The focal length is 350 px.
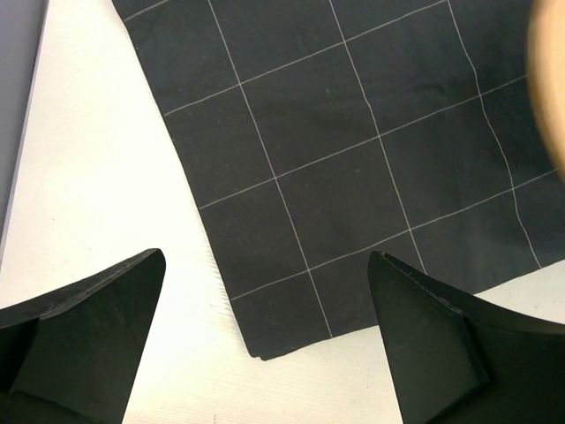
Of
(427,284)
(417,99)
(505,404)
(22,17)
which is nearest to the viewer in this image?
(505,404)

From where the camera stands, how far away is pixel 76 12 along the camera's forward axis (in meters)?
0.30

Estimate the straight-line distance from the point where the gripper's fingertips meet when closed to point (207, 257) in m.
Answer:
0.18

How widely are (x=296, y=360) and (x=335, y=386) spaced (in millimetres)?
45

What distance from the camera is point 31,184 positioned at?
31.4cm

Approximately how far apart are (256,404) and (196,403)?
57 mm

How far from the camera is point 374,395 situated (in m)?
0.32

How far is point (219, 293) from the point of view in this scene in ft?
1.04

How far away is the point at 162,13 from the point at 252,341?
0.991 feet

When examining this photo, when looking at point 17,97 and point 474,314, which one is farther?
point 17,97

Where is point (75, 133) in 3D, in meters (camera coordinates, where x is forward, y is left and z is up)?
(0.310, 0.184, 0.076)

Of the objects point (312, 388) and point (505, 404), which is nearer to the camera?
point (505, 404)

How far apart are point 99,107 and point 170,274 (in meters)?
0.16

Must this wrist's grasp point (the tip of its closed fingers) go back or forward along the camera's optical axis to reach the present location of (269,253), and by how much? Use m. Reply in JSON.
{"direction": "forward", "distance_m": 0.160}

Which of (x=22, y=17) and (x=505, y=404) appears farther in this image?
(x=22, y=17)

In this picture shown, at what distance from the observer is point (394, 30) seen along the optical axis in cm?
29.5

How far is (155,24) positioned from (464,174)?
0.30 m

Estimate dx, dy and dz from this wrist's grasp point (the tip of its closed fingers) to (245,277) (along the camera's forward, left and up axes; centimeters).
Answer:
(16.2, 2.4, -3.7)

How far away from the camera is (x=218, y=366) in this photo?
321mm

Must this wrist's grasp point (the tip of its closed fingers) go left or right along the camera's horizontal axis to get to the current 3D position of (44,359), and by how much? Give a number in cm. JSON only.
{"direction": "left", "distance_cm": 4.5}

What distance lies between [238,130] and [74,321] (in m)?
0.24

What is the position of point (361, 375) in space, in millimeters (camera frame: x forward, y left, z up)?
(319, -78, -147)

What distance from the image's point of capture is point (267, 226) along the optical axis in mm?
308

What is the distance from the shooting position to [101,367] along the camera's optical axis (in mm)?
98

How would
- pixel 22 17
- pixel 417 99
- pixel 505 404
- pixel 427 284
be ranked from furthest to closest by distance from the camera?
pixel 22 17 → pixel 417 99 → pixel 427 284 → pixel 505 404

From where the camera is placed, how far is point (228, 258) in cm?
31.1

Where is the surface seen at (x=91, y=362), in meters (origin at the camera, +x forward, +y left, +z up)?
(0.092, 0.050, -0.039)
